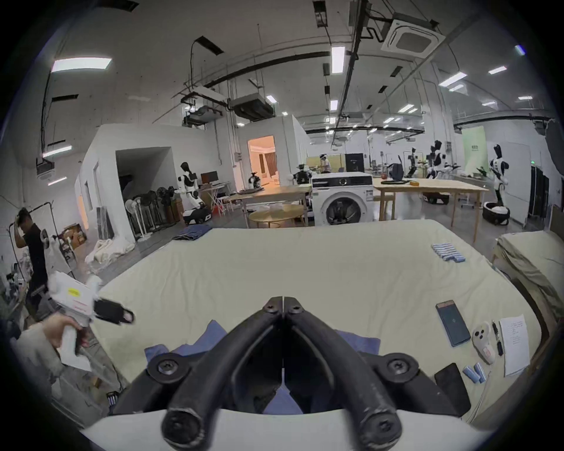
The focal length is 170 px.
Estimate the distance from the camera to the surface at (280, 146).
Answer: 6.08m
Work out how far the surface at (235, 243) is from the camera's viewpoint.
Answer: 1.01m
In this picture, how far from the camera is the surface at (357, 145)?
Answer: 7.12m
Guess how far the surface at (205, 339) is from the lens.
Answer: 0.38m
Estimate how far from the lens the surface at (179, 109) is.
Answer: 4.48m
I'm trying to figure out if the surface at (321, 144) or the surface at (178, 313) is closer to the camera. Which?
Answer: the surface at (178, 313)
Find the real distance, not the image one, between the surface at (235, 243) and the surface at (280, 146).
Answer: 6.01m
